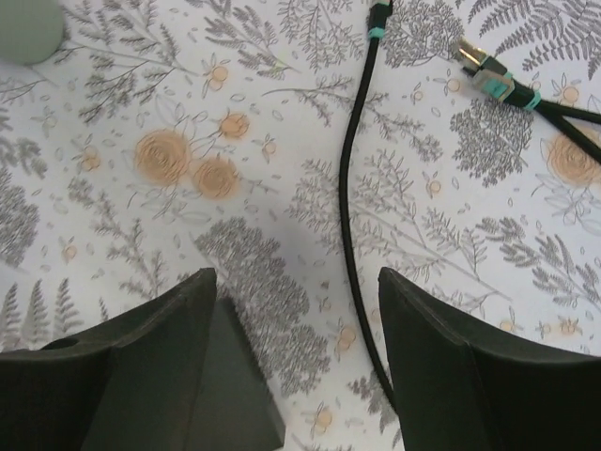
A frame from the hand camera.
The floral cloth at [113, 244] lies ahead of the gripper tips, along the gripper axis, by 7.6 cm.
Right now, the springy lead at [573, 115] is 23.1 cm from the gripper tips.
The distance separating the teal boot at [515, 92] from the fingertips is 19.7 cm.
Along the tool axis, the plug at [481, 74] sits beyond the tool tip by 14.8 cm.
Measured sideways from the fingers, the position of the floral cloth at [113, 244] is 13.1 cm left.
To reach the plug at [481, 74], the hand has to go right.
